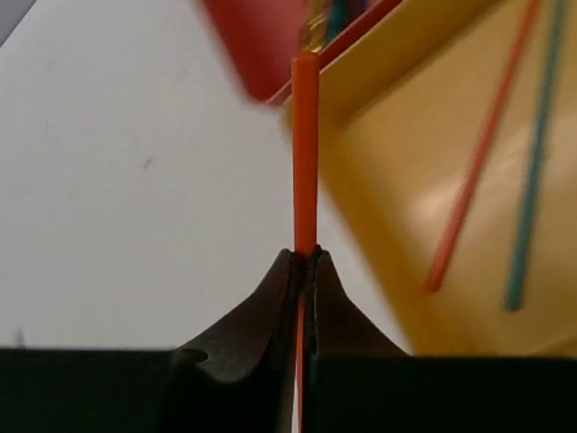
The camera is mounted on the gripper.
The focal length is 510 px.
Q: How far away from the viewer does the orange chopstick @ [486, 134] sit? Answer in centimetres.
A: 27.3 centimetres
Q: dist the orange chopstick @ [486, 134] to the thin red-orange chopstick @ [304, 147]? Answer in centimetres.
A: 19.3 centimetres
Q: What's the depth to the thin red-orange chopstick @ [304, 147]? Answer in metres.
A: 0.114 metres
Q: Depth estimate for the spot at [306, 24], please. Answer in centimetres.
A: 33.4 centimetres
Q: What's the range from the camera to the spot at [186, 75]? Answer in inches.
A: 15.7 inches
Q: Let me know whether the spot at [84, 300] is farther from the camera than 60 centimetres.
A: No
